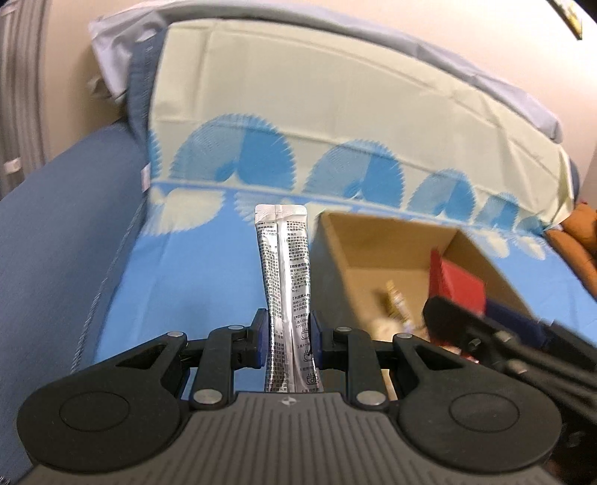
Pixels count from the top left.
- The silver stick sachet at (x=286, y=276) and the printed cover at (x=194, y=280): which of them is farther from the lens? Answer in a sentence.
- The printed cover sits farther back.
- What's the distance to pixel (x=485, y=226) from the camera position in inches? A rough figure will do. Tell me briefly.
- Looks like 31 inches.
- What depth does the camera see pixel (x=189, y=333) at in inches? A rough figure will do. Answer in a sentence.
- It's about 13 inches away.
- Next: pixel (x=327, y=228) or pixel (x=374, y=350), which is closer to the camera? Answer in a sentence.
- Pixel (x=374, y=350) is the nearer one.
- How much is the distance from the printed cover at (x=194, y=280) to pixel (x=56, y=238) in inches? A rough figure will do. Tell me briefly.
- About 9 inches, straight-line.
